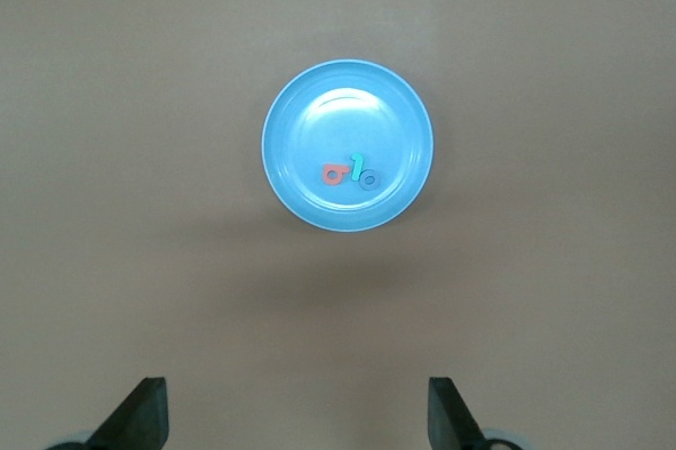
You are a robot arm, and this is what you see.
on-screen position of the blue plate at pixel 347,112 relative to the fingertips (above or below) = above
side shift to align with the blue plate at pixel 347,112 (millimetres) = right by 33
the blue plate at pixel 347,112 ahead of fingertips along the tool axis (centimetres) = 37
